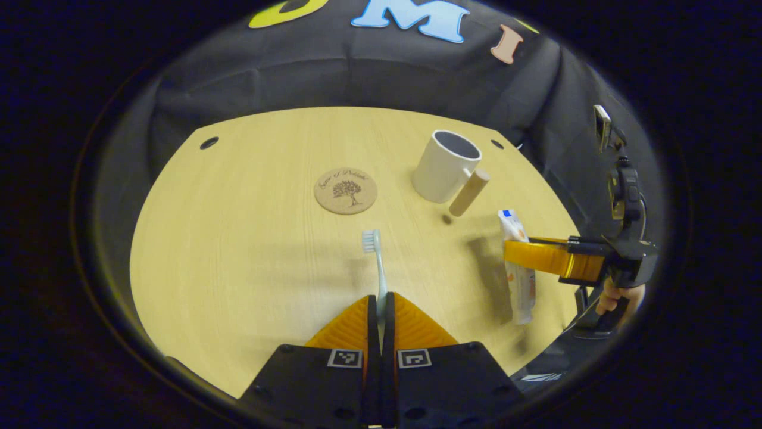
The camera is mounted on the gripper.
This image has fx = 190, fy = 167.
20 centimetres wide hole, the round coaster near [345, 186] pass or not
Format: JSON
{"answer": true}

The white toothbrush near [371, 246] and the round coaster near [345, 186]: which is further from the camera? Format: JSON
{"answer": "round coaster"}

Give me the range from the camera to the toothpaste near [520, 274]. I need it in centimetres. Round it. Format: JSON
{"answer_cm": 18}

